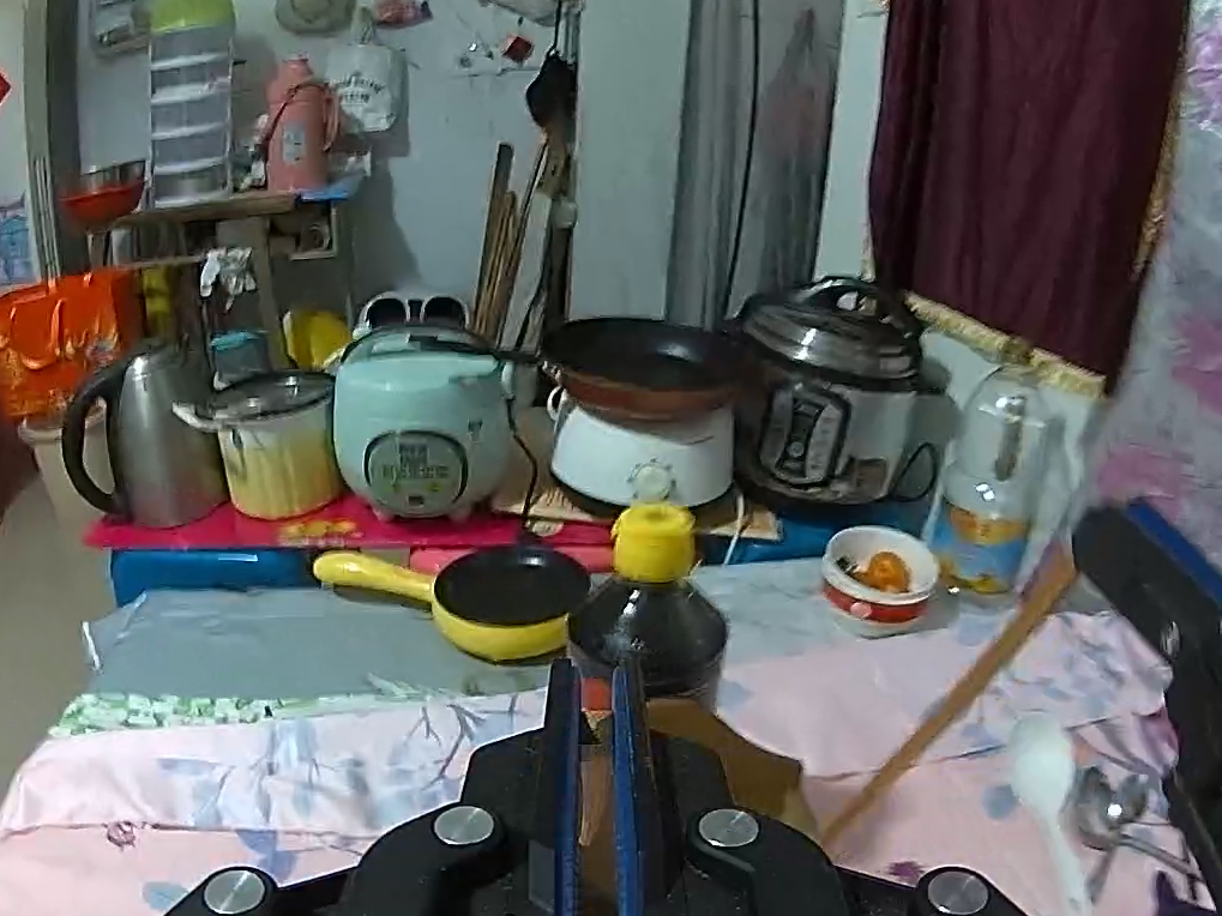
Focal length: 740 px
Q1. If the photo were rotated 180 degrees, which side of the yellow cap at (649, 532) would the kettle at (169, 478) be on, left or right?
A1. right

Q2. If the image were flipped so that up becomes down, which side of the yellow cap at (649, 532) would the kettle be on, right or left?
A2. left

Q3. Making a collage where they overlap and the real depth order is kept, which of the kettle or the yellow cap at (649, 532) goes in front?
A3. the yellow cap

